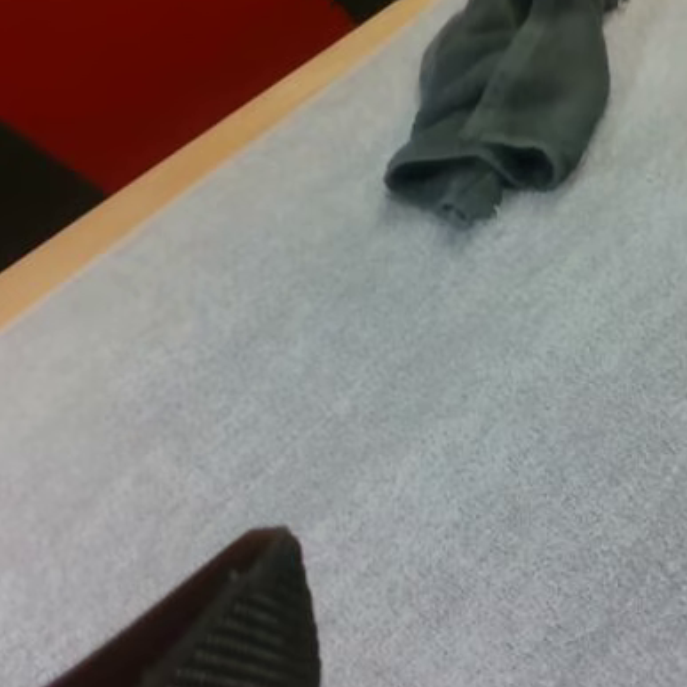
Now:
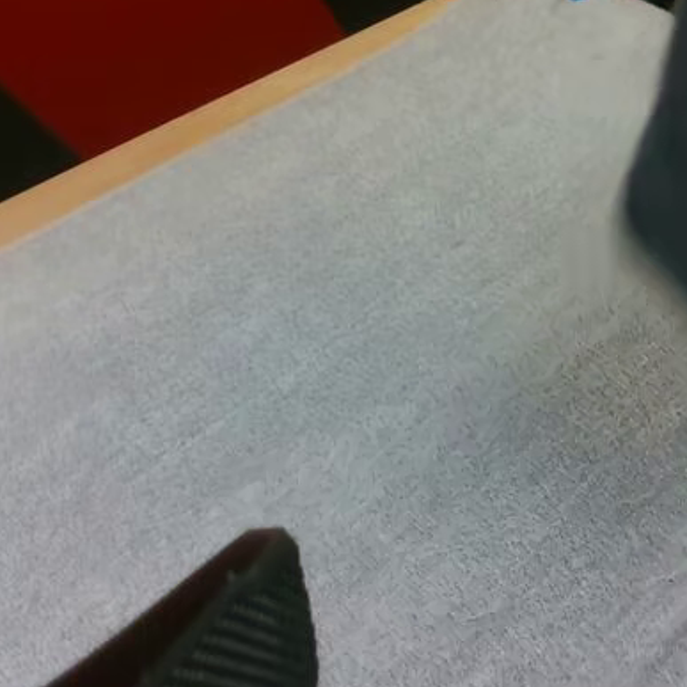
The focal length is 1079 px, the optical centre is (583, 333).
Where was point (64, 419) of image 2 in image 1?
[121, 476]
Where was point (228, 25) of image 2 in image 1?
[234, 32]
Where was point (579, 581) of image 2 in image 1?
[679, 586]
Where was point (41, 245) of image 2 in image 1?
[74, 295]
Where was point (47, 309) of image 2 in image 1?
[88, 362]
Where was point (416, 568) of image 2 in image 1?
[504, 592]
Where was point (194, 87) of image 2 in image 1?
[210, 101]
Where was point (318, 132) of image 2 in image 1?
[339, 134]
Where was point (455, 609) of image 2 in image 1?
[551, 633]
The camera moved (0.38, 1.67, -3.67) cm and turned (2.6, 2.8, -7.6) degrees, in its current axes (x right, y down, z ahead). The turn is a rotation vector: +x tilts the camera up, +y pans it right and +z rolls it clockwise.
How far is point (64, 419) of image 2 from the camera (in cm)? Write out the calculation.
Same point in image 1: (121, 476)
Lens distortion: small
With the camera's turn undone = (121, 476) rotated by (-2.6, -2.8, 7.6) degrees = (36, 462)
Disparity in y = 462 - 419 = 43 px
Pixels from centre = 462 - 333 = 129 px
Depth = (focal length * move down - pixels from centre * move ahead) / disparity = (1079 * 1.67 - 129 * (-3.67)) / 43 = (1801.93 - (-473.43)) / 43 = 2275.36 / 43 = 52.9 cm
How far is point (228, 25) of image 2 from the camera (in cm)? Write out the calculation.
Same point in image 1: (234, 32)
Lens distortion: small
With the camera's turn undone = (234, 32) rotated by (-2.6, -2.8, 7.6) degrees = (220, 33)
Disparity in x = 220 - 228 = -8 px, too small to triangulate
Estimated depth ≈ 104.3 cm
